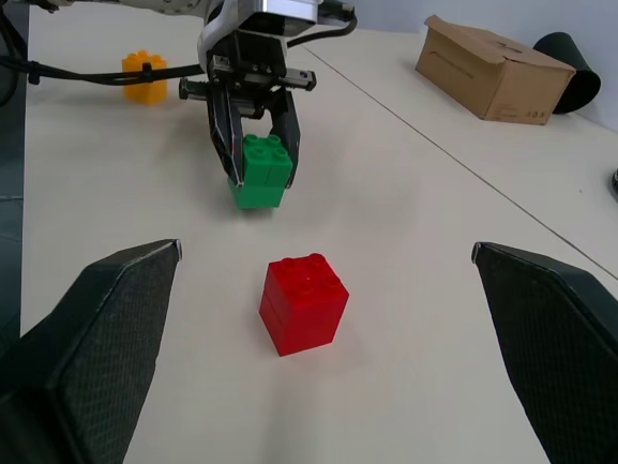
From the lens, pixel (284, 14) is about 22.7 centimetres away.
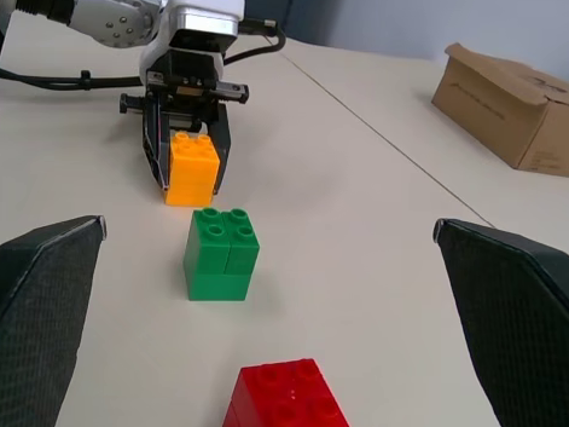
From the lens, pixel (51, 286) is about 7.1 centimetres away.
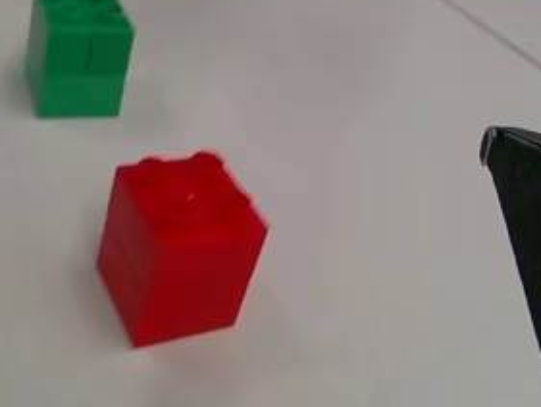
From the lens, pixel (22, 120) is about 25.3 centimetres away.
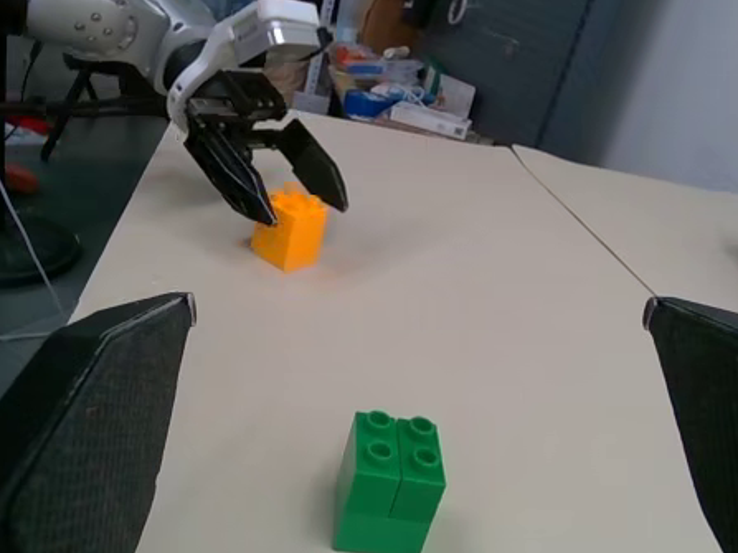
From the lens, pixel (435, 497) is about 21.0 centimetres away.
